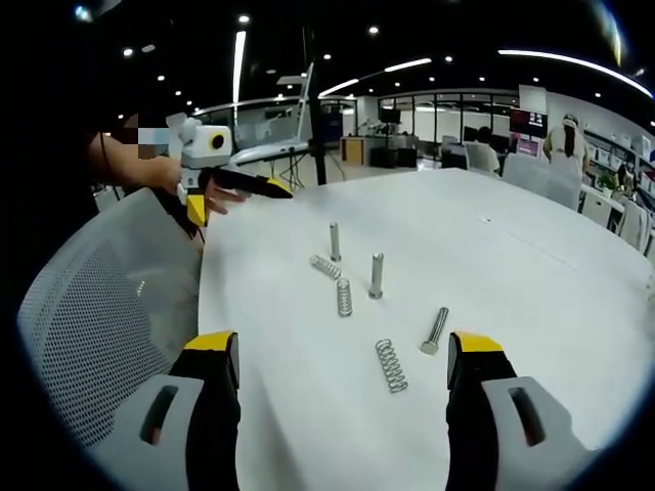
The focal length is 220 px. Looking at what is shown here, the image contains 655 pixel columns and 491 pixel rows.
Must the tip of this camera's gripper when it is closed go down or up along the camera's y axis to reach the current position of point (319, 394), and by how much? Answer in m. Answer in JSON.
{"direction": "down", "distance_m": 0.065}

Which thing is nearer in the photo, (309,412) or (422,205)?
(309,412)

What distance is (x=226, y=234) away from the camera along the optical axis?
44.2 cm

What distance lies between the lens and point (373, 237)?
0.389 metres

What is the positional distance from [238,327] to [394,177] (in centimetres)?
77.7

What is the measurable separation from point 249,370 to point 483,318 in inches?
10.09

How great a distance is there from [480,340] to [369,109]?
6.591 metres

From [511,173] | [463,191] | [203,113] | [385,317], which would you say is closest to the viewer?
[385,317]

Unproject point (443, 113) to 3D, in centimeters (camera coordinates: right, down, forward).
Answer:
(288.9, -347.2, 454.3)

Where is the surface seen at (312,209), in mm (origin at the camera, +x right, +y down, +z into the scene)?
(-58, -84, 540)

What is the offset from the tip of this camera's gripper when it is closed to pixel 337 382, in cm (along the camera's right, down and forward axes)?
(-0.3, 5.9, 3.4)

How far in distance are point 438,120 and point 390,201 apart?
5832 mm

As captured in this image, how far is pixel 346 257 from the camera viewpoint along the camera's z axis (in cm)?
33.5

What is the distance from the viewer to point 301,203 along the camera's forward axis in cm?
59.1

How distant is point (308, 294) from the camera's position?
265 millimetres

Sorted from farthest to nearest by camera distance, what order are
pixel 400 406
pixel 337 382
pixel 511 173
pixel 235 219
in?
1. pixel 511 173
2. pixel 235 219
3. pixel 337 382
4. pixel 400 406

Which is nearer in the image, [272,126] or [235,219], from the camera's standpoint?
[235,219]

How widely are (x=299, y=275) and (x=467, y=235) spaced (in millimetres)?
325

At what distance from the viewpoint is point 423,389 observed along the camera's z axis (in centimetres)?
14.2

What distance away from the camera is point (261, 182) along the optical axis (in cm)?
33.0

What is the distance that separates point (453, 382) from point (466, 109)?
630.7 cm

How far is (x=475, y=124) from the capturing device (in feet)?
13.413

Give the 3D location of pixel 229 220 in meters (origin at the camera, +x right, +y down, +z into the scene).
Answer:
(-0.278, -0.058, 0.520)

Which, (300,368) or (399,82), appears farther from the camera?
(399,82)

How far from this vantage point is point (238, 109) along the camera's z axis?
4573mm

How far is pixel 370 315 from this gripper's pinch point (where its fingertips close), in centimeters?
10.9

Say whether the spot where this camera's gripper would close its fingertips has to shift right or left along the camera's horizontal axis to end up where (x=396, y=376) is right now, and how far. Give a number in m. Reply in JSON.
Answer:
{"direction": "right", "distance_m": 0.049}
